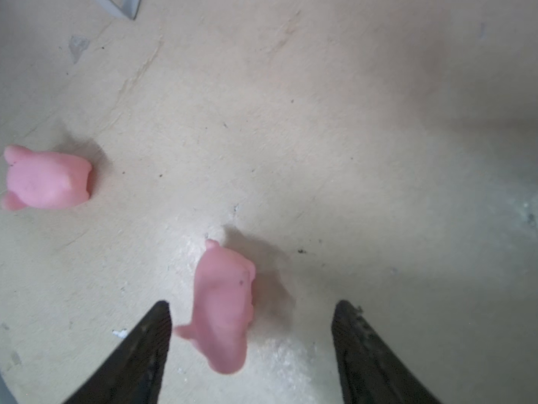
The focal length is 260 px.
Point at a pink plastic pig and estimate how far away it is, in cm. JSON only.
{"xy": [47, 177], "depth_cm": 13.5}
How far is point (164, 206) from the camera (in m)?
0.144
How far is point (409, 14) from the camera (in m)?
0.123
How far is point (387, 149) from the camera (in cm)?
12.1
